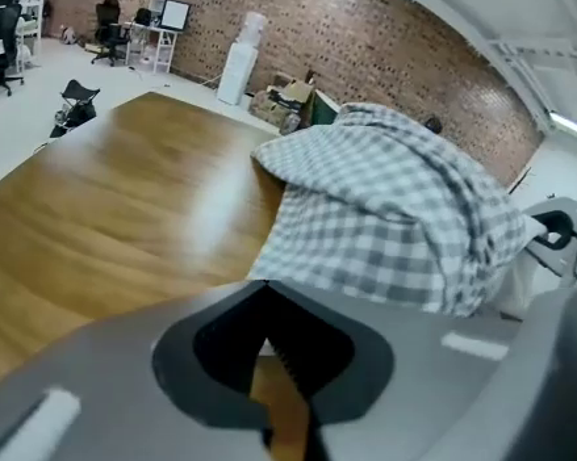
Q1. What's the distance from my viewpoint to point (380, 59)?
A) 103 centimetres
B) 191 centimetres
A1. B

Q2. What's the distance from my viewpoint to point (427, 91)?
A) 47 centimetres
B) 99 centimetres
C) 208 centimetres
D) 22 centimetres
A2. C

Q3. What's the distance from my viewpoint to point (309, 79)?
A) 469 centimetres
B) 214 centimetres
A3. B

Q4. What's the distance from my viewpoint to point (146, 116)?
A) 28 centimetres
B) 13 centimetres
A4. A

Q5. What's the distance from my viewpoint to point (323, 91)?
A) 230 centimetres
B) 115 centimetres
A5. A

